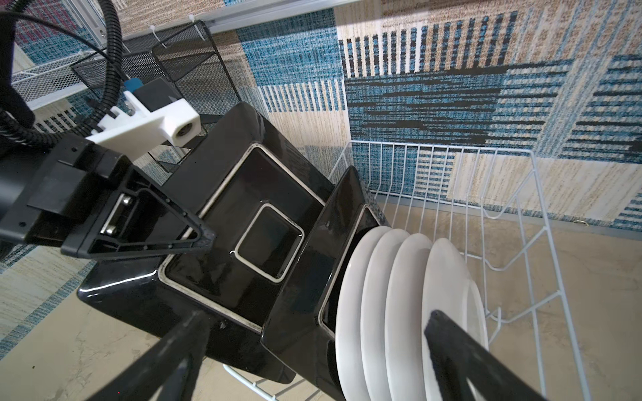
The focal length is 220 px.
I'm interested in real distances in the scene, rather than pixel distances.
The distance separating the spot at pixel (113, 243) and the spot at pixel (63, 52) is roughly seven hundred twenty-one millimetres.
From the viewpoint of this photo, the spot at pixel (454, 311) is two hundred eleven millimetres away.
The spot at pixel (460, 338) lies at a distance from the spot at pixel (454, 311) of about one hundred sixty-five millimetres.
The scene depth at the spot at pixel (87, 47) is five hundred ninety-one millimetres.
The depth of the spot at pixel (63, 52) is five hundred fifty-six millimetres.
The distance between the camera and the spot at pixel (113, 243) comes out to one hundred sixty-two millimetres.
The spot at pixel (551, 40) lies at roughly two hundred ninety-four millimetres from the camera.
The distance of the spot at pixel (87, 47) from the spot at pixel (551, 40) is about nine hundred seventy-four millimetres.
